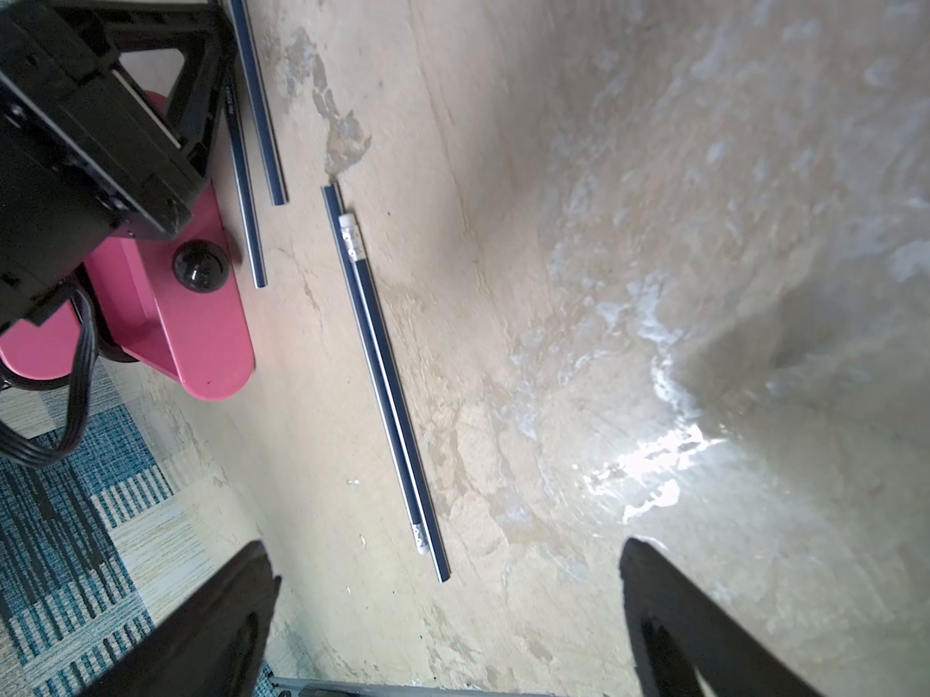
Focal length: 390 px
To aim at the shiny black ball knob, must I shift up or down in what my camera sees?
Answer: up
